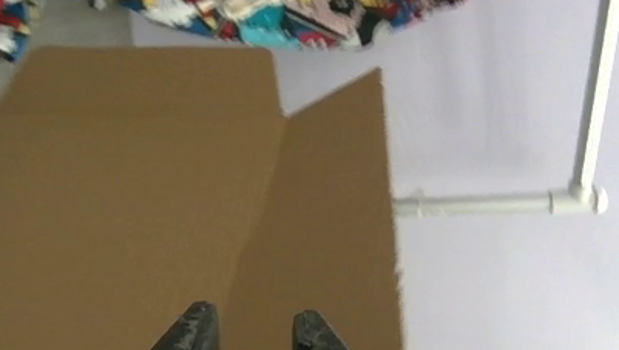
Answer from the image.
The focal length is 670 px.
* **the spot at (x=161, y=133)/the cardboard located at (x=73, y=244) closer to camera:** the cardboard located at (x=73, y=244)
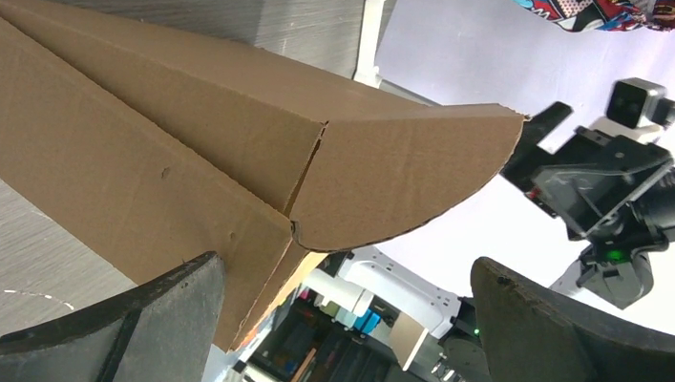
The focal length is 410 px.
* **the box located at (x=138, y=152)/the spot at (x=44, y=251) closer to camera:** the box located at (x=138, y=152)
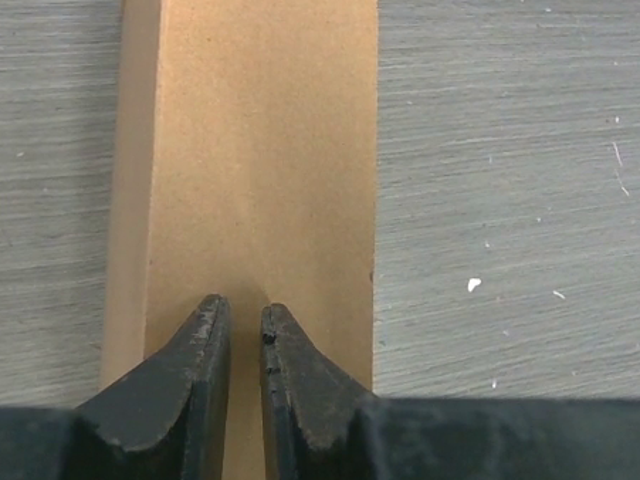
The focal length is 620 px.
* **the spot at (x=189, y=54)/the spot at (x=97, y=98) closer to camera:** the spot at (x=189, y=54)
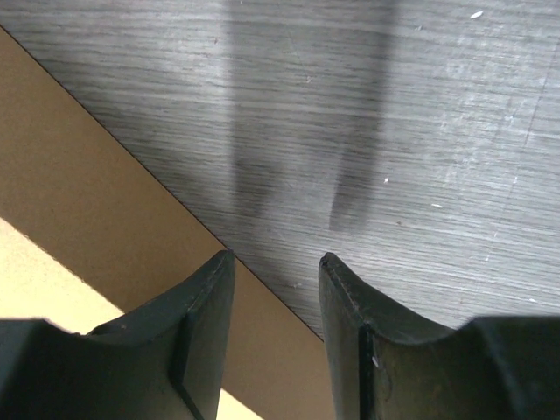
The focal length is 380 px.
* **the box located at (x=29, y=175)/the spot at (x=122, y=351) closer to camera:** the spot at (x=122, y=351)
